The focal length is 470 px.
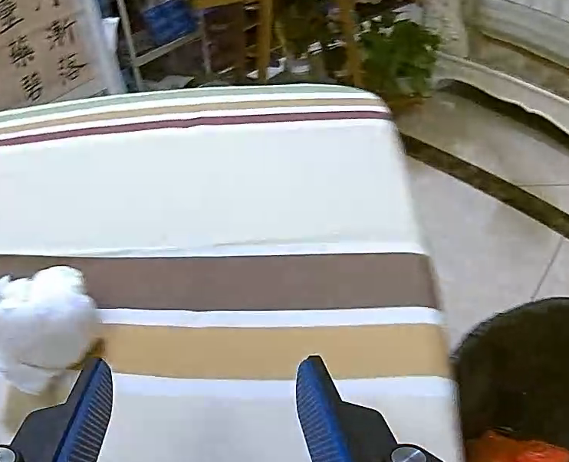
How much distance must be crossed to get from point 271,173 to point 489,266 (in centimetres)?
91.1

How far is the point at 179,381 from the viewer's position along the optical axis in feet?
0.55

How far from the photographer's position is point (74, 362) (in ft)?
0.55

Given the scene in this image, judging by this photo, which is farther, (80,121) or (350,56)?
(350,56)

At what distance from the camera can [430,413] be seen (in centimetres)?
15.3

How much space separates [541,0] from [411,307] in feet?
4.51

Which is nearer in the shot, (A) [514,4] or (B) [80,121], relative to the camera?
(B) [80,121]

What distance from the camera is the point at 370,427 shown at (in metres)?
0.09

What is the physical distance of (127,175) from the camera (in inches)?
10.50

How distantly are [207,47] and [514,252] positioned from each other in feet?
3.65

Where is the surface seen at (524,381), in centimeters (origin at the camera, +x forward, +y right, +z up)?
(29.1, 17.3, -10.2)

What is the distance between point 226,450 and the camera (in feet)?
0.48

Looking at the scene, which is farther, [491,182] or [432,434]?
[491,182]

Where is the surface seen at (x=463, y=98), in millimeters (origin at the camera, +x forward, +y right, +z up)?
(1565, 652, 470)

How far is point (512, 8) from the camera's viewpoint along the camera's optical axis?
116.8 centimetres

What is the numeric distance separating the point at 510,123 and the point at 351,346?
1.53 metres

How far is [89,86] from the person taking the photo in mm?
1014
